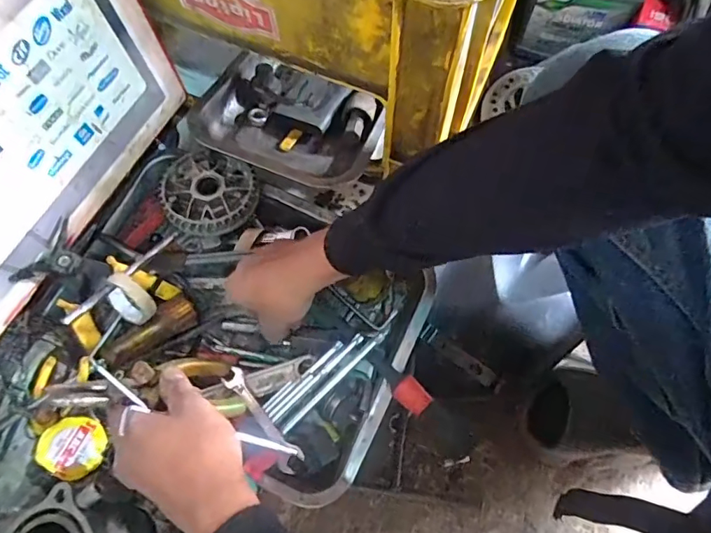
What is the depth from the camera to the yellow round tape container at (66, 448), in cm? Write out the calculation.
Edge pixels: (35, 446), (107, 446)
Actual span parallel to the image plane ≈ 6.3 cm
Span in the image = 107 - 35 = 72 px
Focal length ≈ 490 px
Depth = focal length * actual span / span in the image = 490 * 6.3 / 72 = 42.9 cm
